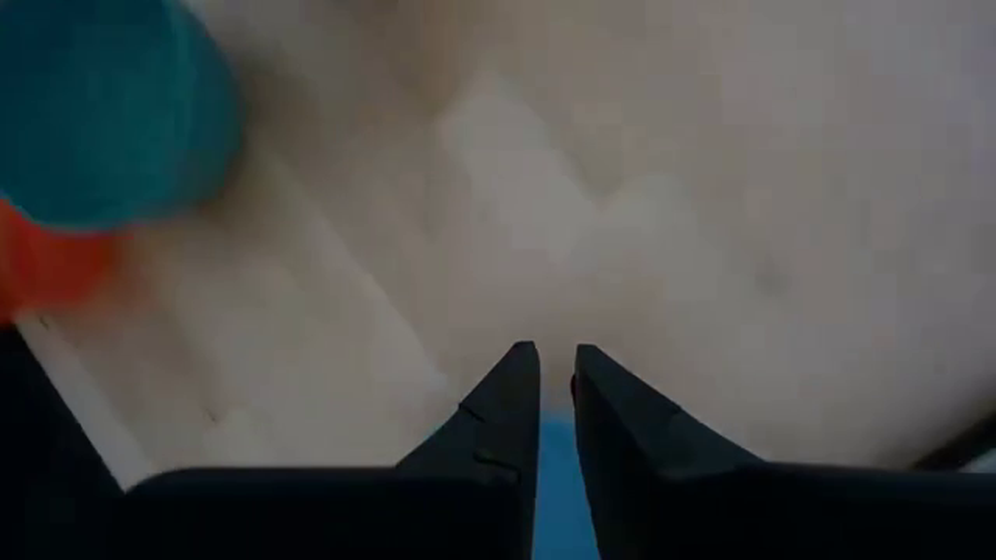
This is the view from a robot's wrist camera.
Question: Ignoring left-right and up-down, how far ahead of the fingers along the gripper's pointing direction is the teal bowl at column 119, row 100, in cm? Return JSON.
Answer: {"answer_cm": 23.3}

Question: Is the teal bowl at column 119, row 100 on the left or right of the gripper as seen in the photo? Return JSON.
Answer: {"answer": "left"}

